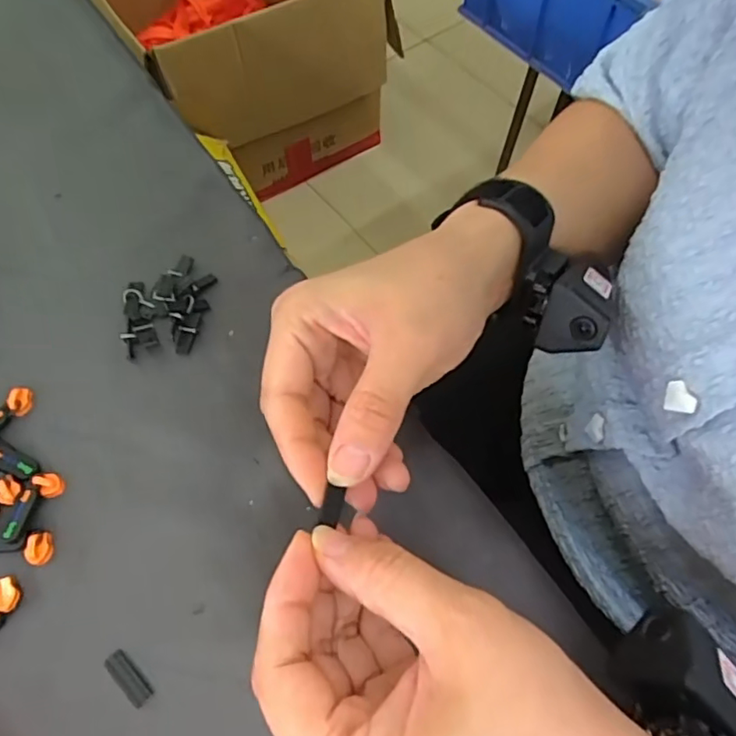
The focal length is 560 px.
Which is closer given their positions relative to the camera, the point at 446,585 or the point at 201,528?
the point at 446,585

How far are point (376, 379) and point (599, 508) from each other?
252 mm

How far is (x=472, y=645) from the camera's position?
0.523 ft

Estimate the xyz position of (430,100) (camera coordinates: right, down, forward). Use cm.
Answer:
(16.3, -69.2, 145.6)

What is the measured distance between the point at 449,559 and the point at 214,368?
159 millimetres

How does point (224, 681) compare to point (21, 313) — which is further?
point (21, 313)

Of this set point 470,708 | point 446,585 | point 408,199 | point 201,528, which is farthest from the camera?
point 408,199

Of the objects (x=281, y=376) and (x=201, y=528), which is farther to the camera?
(x=201, y=528)

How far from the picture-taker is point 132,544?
0.861 feet

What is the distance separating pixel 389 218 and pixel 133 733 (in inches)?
48.91

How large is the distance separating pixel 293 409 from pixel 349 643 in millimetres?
87

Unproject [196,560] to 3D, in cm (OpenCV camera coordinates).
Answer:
(-7.9, 8.9, 26.0)

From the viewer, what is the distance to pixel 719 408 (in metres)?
0.231

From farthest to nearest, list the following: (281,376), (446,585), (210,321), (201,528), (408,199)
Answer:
1. (408,199)
2. (210,321)
3. (201,528)
4. (281,376)
5. (446,585)

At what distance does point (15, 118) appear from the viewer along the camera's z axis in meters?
0.402

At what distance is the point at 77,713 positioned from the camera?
230mm

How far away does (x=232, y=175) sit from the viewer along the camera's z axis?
3.445ft

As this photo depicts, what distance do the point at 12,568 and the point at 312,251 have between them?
1.102 m

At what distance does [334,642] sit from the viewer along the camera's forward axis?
0.198 metres

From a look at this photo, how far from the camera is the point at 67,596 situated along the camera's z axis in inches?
9.86

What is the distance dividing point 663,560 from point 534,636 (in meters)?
0.177

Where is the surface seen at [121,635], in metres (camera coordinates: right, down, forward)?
(-0.107, 0.116, 0.244)

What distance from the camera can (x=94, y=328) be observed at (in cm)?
31.8
